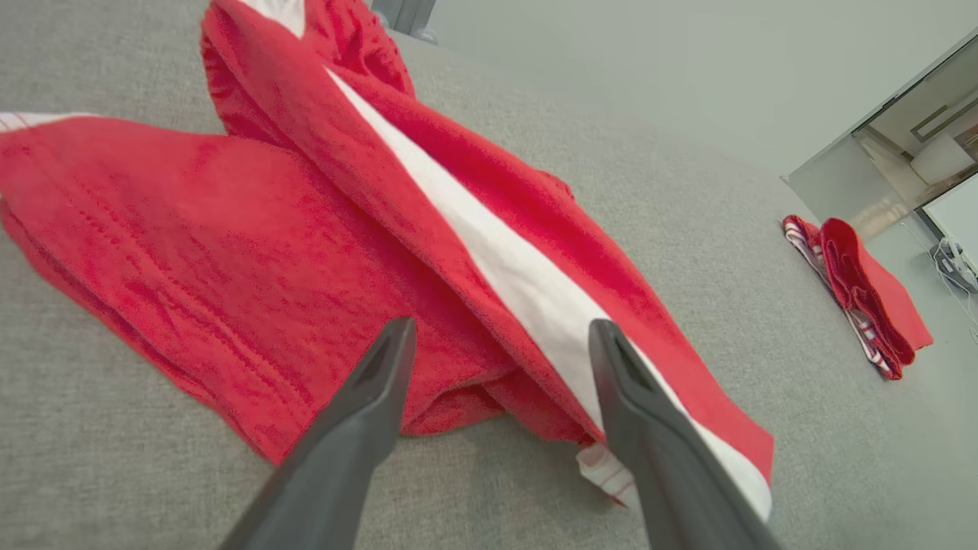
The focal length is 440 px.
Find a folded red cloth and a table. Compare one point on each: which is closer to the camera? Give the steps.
Folded red cloth: pixel (863, 286), depth ≈ 39.7 cm
Table: pixel (50, 447), depth ≈ 10.5 cm
Compare the depths: 10.5 < 39.7
Answer: table
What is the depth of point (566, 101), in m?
0.36
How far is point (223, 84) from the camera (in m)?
0.14
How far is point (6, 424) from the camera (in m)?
0.10
